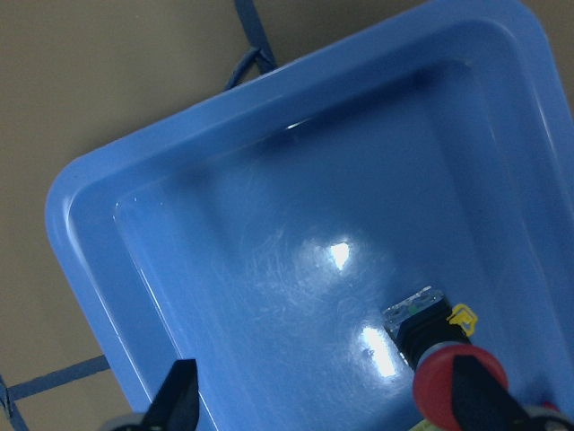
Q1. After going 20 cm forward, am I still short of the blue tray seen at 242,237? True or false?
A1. False

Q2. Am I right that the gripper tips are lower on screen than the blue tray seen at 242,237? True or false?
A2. True

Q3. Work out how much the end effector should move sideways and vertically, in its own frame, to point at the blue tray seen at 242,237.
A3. Left 4.0 cm, up 3.7 cm

